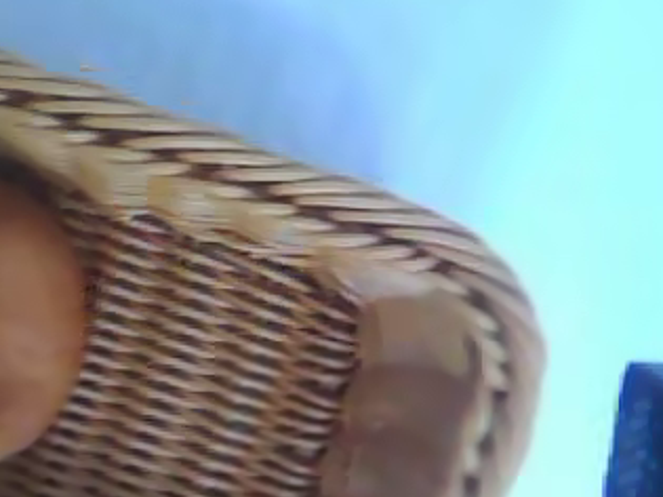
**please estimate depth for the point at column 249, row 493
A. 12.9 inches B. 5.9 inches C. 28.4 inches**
A. 12.9 inches

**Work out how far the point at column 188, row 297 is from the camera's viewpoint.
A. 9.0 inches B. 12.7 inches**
B. 12.7 inches

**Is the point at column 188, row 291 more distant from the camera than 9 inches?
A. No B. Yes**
B. Yes

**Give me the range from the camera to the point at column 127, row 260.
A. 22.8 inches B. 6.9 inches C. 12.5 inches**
C. 12.5 inches

